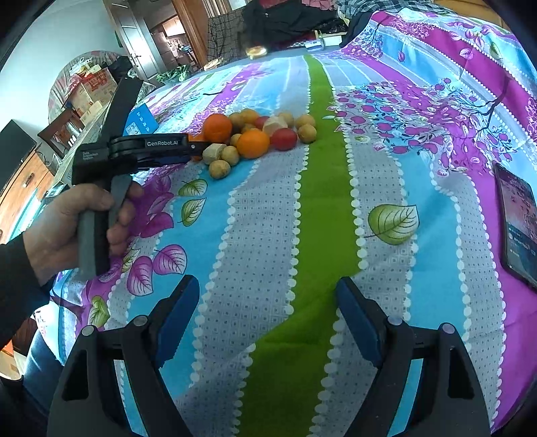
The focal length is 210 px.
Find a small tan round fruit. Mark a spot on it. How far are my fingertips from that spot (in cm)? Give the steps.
Where the fingertips would meet: pixel (269, 280), depth ≈ 12.9 cm
Small tan round fruit: pixel (218, 169), depth ≈ 22.5 cm
Forward = object depth - fingertip depth = 22.5 - 12.9 = 9.6 cm
Right of the fingertips ≈ -5.7 cm
Down from the fingertips ≈ -9.9 cm
Straight-line distance = sqrt(forward^2 + right^2 + down^2) = sqrt(9.6^2 + (-5.7)^2 + (-9.9)^2) = 14.9 cm
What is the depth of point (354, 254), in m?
0.134
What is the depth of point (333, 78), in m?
0.368
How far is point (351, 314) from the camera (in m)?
0.089
